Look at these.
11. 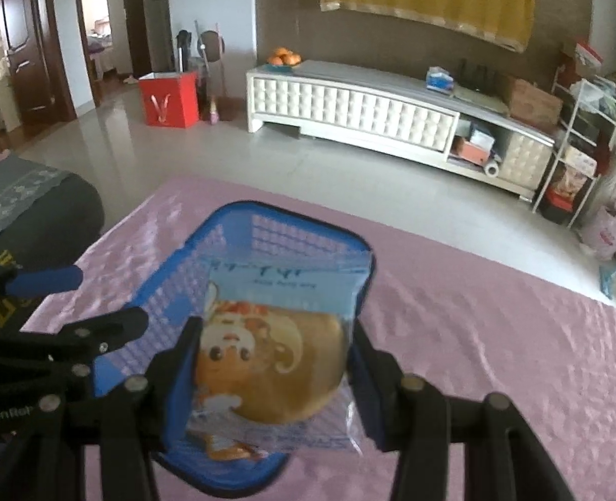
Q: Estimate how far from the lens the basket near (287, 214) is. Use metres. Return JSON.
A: {"estimate_m": 0.3}
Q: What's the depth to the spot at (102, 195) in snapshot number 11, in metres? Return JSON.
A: {"estimate_m": 1.3}
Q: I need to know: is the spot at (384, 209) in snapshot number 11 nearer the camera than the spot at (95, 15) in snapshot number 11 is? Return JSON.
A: {"estimate": true}
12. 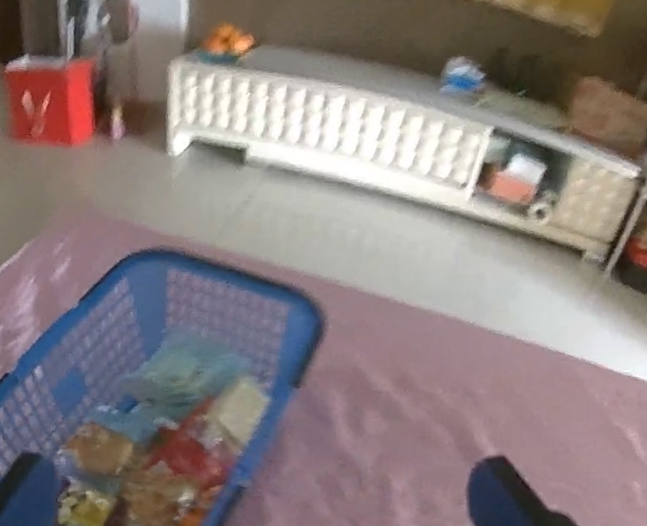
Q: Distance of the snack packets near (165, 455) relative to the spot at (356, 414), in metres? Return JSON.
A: {"estimate_m": 0.2}
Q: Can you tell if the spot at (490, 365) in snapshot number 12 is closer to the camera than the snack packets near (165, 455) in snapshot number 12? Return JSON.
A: {"estimate": false}
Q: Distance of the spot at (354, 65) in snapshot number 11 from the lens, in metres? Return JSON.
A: {"estimate_m": 1.6}
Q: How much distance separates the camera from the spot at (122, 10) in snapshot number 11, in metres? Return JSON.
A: {"estimate_m": 2.2}
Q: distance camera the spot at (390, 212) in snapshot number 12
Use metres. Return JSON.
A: {"estimate_m": 1.7}
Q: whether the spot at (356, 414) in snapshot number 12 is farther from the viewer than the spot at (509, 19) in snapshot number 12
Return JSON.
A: {"estimate": false}
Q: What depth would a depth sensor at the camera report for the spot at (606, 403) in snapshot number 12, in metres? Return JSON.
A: {"estimate_m": 0.5}
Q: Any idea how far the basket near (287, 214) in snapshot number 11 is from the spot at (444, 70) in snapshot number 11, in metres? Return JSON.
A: {"estimate_m": 1.6}
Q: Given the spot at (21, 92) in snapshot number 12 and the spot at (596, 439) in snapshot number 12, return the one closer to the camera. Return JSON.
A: {"estimate": "spot at (596, 439) in snapshot number 12"}
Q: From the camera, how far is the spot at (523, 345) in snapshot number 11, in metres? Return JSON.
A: {"estimate_m": 0.4}
